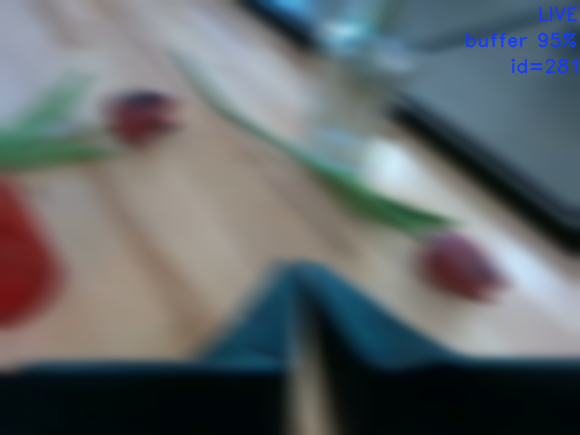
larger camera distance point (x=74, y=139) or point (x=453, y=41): point (x=453, y=41)
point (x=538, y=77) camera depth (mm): 2182
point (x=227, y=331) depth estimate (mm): 65
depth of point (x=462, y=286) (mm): 222
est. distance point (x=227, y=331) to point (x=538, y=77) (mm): 2641
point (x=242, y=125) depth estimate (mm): 317
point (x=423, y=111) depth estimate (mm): 331
